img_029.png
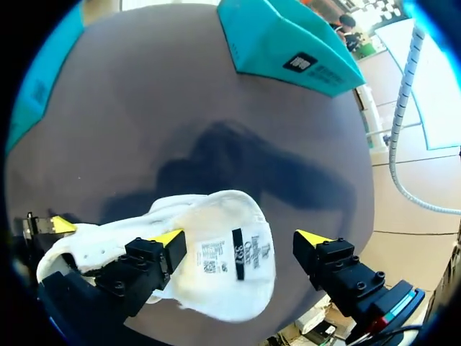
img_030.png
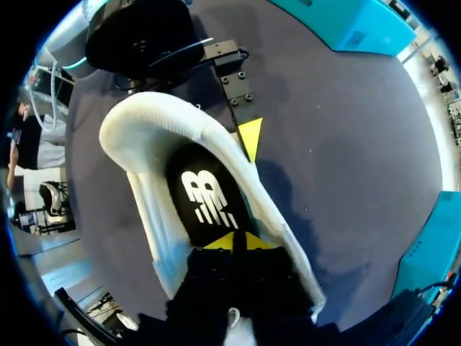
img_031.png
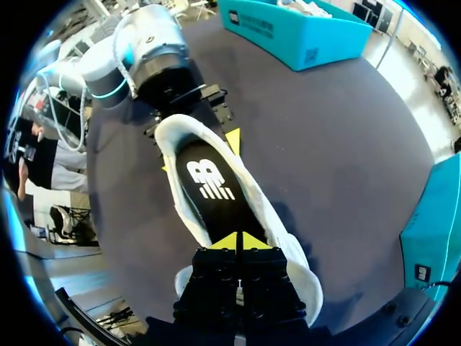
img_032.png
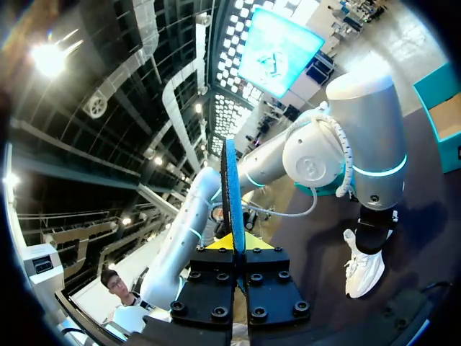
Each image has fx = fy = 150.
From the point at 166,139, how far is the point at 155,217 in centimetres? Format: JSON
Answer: {"estimate_cm": 415.3}
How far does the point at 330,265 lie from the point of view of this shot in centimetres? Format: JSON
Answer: {"estimate_cm": 42.9}
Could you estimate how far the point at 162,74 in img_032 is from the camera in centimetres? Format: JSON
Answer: {"estimate_cm": 400.5}
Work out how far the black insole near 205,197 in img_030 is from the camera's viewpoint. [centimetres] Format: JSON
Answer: {"estimate_cm": 11.3}
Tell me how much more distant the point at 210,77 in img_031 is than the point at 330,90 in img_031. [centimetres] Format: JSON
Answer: {"estimate_cm": 4.3}
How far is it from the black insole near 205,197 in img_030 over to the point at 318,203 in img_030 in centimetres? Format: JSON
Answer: {"estimate_cm": 12.1}
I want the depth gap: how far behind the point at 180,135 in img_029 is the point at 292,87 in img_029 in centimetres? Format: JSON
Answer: {"estimate_cm": 10.6}
